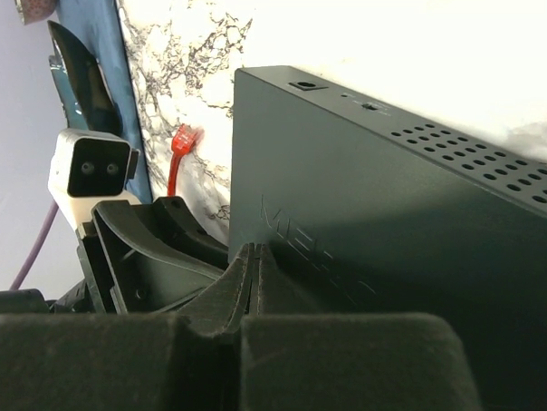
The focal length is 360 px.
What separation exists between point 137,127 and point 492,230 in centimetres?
34.0

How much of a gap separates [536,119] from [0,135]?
26.26 inches

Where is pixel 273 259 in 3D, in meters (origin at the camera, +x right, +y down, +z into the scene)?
(0.000, 0.018, 0.120)

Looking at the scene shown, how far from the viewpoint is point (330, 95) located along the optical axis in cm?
11.4

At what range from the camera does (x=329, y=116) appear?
101 mm

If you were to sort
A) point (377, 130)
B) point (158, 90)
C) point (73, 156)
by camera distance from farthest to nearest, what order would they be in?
point (158, 90) > point (73, 156) > point (377, 130)

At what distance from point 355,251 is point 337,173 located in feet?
0.077

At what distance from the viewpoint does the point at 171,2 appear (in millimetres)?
222

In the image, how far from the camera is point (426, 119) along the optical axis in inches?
4.03

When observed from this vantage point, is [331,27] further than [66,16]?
No

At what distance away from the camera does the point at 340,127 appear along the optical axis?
9.9 centimetres

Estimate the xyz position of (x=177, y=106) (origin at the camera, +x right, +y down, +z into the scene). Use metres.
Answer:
(-0.069, -0.071, 0.256)

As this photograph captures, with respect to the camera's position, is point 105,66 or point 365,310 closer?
point 365,310

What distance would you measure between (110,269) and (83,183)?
0.219ft

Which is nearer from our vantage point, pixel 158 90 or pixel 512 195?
pixel 512 195

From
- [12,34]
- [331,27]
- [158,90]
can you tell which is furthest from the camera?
[12,34]

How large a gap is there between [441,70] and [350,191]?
4.2cm

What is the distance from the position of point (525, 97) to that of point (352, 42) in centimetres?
5.7

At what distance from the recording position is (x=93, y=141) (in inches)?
9.01

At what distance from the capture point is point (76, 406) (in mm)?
29

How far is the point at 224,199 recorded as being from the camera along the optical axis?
0.232 m

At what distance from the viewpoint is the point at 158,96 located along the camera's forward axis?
0.932ft

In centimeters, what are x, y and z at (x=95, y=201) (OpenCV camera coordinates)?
(-12.2, -0.2, 24.1)
